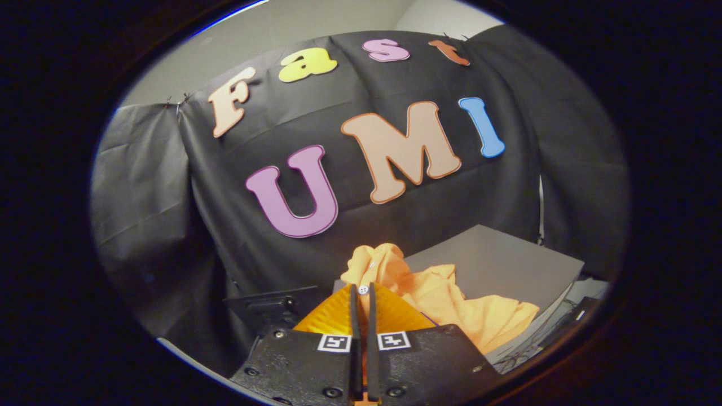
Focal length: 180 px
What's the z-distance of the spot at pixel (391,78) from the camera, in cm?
49.3 cm
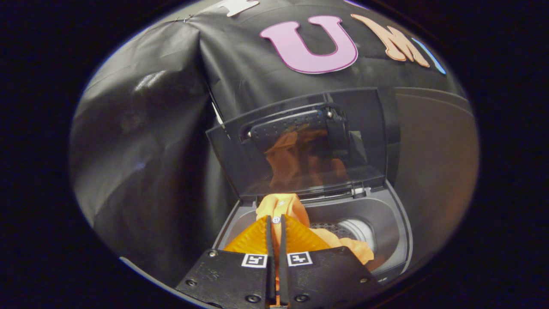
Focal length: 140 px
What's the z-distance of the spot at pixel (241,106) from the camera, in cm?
42.9 cm
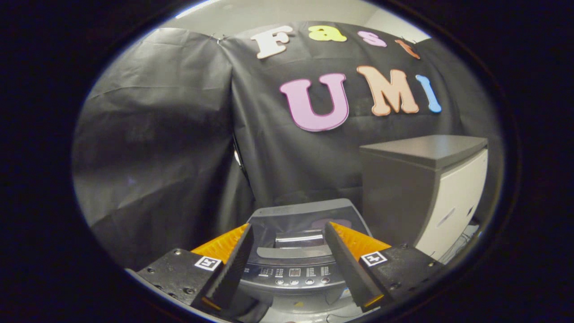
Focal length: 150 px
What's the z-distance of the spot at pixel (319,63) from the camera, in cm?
38.8 cm
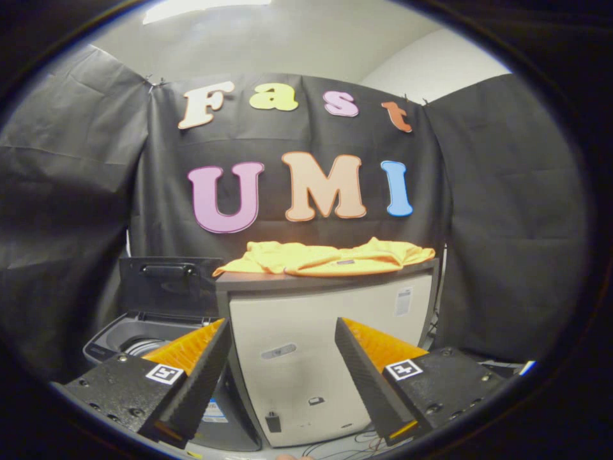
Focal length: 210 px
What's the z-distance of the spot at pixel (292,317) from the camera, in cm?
26.5 cm
